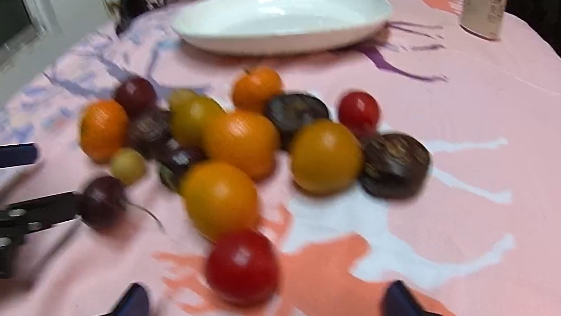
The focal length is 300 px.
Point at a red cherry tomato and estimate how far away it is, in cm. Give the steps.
Location: (241, 264)
Endpoints: (233, 232), (249, 305)
Span in pixels = sqrt((249 - 233)**2 + (305 - 232)**2) = 75 px
Actual span ~ 3.0 cm
Depth = focal length * actual span / span in pixels = 300 * 3.0 / 75 = 12.0 cm
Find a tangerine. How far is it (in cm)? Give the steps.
Location: (241, 138)
Endpoints: (209, 123), (275, 156)
Span in pixels = sqrt((275 - 209)**2 + (156 - 123)**2) = 74 px
Actual span ~ 4.0 cm
Depth = focal length * actual span / span in pixels = 300 * 4.0 / 74 = 16.2 cm
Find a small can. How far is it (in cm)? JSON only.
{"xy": [484, 6], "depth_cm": 25.0}
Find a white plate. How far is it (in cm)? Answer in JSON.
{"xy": [268, 19], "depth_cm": 32.8}
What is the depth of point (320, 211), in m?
0.150
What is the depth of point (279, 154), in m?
0.178
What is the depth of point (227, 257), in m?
0.113
